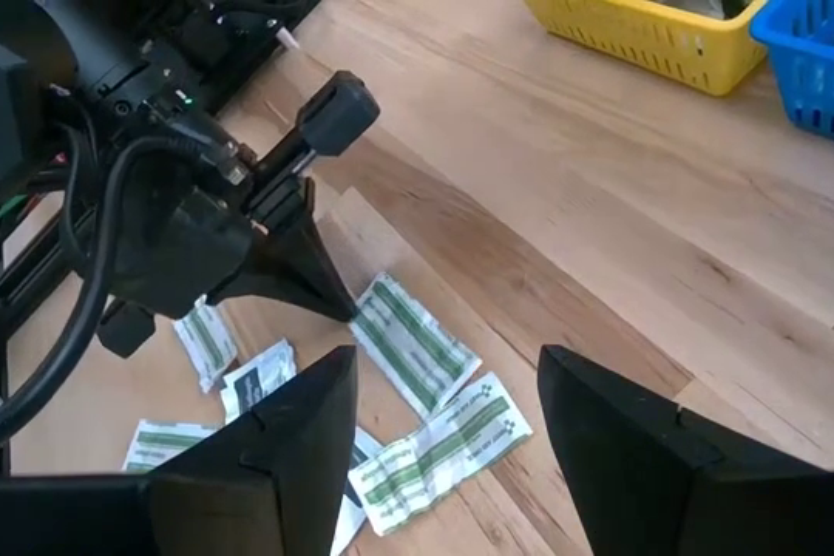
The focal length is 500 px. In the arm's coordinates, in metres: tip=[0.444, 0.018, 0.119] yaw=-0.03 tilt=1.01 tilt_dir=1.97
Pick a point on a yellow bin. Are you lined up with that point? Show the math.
Yellow bin: at (695, 48)
Where the gripper would land, going straight down: (603, 453)
Error right in the image ≈ 0.076 m
Error up in the image ≈ 0.151 m
Image right, in the arm's axes = (cos(yaw), sin(yaw)) = (cos(-0.03), sin(-0.03)) = (1.000, -0.030)
Image up, in the arm's axes = (-sin(yaw), cos(yaw)) = (0.030, 1.000)
Move = error right × image right + error up × image up = 0.076 × (1.000, -0.030) + 0.151 × (0.030, 1.000) = (0.081, 0.149) m
Goal = tip + move = (0.444, 0.018) + (0.081, 0.149) = (0.525, 0.167) m
Distance to move = √(0.081² + 0.149²) = 0.170 m
Lined up (within 0.02 m)? 0.170 ≥ 0.02, so no
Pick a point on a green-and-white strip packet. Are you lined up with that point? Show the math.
Green-and-white strip packet: at (423, 464)
Where the gripper would land, going straight down: (603, 453)
Error right in the image ≈ -0.080 m
Error up in the image ≈ 0.003 m
Image right, in the arm's axes = (cos(yaw), sin(yaw)) = (cos(-0.03), sin(-0.03)) = (1.000, -0.030)
Image up, in the arm's axes = (-sin(yaw), cos(yaw)) = (0.030, 1.000)
Move = error right × image right + error up × image up = -0.080 × (1.000, -0.030) + 0.003 × (0.030, 1.000) = (-0.080, 0.005) m
Goal = tip + move = (0.444, 0.018) + (-0.080, 0.005) = (0.364, 0.023) m
Distance to move = √((-0.080)² + 0.005²) = 0.080 m
Lined up (within 0.02 m)? 0.080 ≥ 0.02, so no
